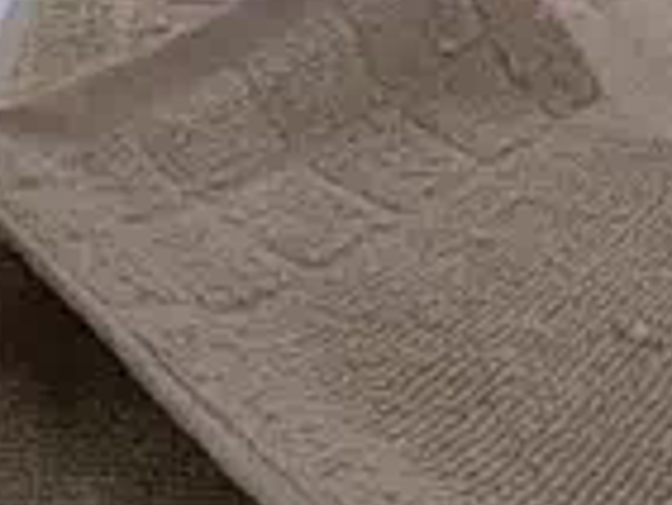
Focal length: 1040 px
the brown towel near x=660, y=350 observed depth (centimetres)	20.1
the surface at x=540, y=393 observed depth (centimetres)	19.1
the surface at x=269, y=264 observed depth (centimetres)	20.3
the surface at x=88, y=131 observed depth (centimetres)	21.6
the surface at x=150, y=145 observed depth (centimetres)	21.7
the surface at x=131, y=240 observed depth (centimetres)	20.0
